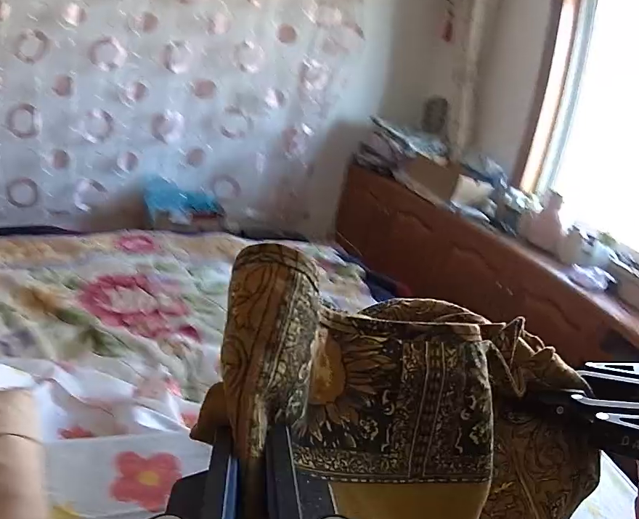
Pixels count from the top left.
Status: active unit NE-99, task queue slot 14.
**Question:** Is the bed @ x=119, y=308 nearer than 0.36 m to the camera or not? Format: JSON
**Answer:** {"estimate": false}

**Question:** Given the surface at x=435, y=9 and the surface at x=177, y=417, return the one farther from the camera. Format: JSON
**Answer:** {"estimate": "surface at x=435, y=9"}

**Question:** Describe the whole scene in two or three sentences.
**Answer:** A patterned brown cloth is held by dark grippers in the foreground, with a bed covered in flowery fabric behind it. A long reddish-brown wooden cabinet cluttered with items runs beneath a bright window on the right. The back wall is pale with a pattern of pinkish circles and rings.

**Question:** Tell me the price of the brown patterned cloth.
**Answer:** Can't tell from the photo.

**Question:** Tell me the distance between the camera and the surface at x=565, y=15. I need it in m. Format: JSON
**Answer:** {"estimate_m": 1.66}

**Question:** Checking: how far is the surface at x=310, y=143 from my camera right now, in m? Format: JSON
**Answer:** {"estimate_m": 2.15}

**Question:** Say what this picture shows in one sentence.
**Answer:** Dark grippers hold up a brown and black patterned cloth in front of a bed with floral bedding, in a room with a bright window.

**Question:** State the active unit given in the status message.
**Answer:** The active unit is NE-99.

